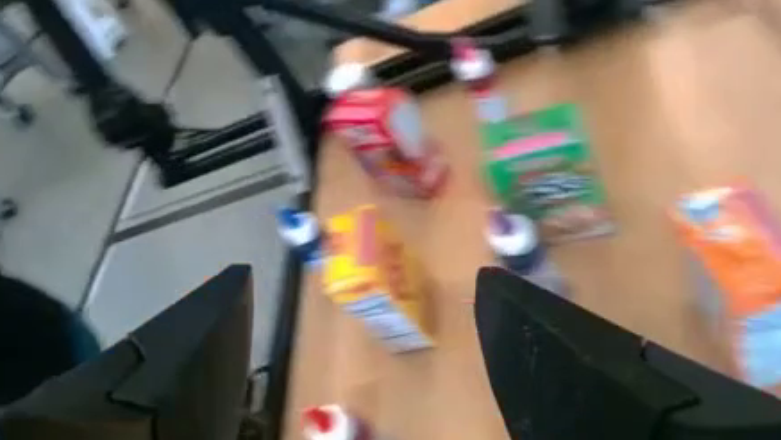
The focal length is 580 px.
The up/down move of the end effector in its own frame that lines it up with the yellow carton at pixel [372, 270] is 5.8 in down.
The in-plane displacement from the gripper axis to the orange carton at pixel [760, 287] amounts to 8.2 in right and 3.4 in down.
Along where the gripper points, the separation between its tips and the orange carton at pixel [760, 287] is 6.0 in.
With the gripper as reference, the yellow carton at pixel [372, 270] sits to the right.
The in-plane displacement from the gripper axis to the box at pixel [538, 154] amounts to 5.9 in right and 2.6 in down.
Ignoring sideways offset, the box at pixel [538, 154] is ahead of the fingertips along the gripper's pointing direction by 11.9 in.
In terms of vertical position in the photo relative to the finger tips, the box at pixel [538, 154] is further up.
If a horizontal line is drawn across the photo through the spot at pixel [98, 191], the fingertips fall below it.
